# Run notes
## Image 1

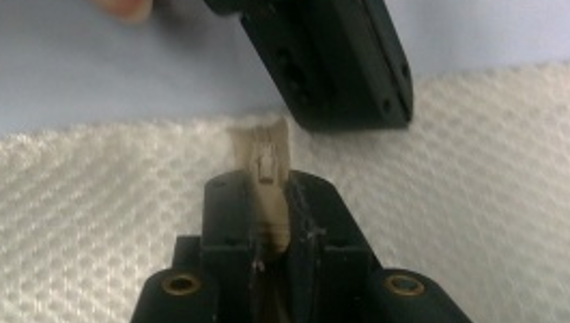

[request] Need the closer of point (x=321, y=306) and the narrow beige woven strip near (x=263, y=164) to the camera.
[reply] Point (x=321, y=306)
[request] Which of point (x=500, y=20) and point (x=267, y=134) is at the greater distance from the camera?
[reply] Point (x=500, y=20)
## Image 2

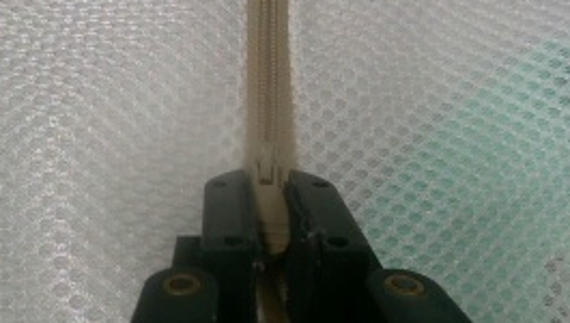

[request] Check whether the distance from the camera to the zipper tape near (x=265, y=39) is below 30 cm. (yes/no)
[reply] Yes
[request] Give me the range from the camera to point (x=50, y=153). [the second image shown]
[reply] 10.9 cm
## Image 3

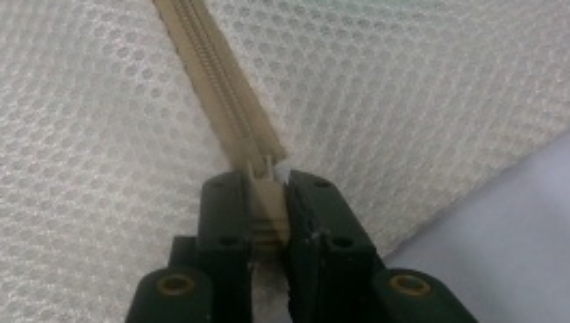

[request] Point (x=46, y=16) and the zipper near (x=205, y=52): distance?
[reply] 4.8 cm
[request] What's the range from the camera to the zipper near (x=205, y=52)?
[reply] 13.0 cm
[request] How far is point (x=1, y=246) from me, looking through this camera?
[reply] 10.9 cm
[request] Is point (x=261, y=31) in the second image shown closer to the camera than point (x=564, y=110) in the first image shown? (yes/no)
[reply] Yes
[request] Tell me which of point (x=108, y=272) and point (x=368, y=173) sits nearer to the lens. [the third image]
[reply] Point (x=108, y=272)
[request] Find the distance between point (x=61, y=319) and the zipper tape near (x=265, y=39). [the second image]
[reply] 7.9 cm
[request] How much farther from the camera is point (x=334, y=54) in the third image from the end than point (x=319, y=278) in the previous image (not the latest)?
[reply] 2.1 cm
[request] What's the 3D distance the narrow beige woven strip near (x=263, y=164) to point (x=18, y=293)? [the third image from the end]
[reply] 6.6 cm
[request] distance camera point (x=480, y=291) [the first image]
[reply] 11.5 cm
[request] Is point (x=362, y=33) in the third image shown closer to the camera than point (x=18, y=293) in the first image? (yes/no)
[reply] No
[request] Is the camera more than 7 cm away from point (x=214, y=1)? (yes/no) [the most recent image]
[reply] Yes
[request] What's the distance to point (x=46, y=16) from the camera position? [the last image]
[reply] 12.9 cm
